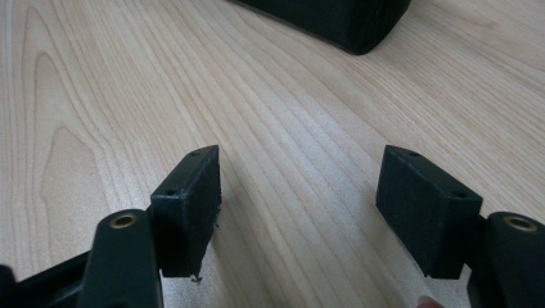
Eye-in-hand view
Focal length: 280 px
[request] Distance of the spot at pixel <375, 137> from the lens?
[reply] Around 11.9cm.
[request] How long would a straight line from the spot at pixel <468, 103> to the spot at pixel <513, 167> be?
[reply] Looks like 3.4cm.
[request] How far apart, point to point, are the spot at pixel <39, 131> and the spot at pixel <375, 137>?
[reply] approx 15.1cm
[request] Which is farther from the spot the photo was taken from, the spot at pixel <112, 18> or the spot at pixel <305, 263>?
[reply] The spot at pixel <112, 18> is the farther one.
[request] Under 8cm from the camera, the spot at pixel <513, 167>?
[reply] No.
[request] closest to cam between the spot at pixel <294, 48> and the spot at pixel <468, 103>?
[reply] Closer: the spot at pixel <468, 103>
